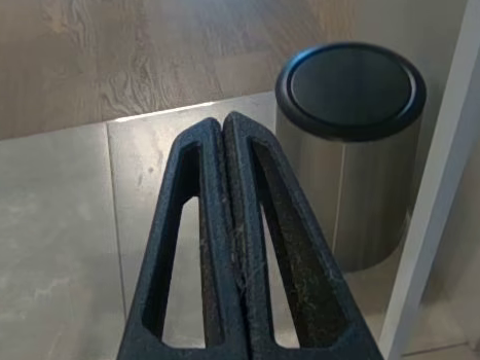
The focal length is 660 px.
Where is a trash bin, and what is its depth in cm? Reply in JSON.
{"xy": [353, 92], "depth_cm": 92.5}
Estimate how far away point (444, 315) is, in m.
1.009
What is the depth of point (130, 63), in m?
1.486
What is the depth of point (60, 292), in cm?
111.2
